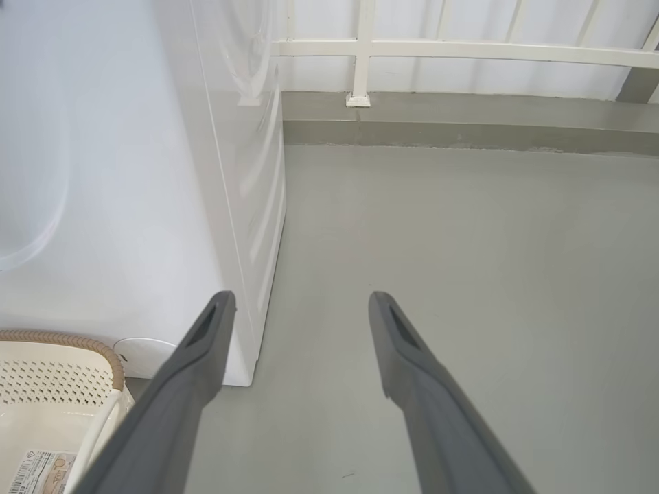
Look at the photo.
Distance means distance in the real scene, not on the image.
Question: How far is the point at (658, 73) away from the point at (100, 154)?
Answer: 1.472 m

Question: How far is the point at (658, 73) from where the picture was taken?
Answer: 1.039 m

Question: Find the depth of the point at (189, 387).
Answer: 0.066 m

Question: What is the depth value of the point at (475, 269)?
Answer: 0.616 m

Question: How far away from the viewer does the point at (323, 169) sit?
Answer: 0.839 m

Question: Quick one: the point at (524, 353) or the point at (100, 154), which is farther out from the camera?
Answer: the point at (524, 353)

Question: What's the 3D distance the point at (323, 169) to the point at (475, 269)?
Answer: 0.418 m

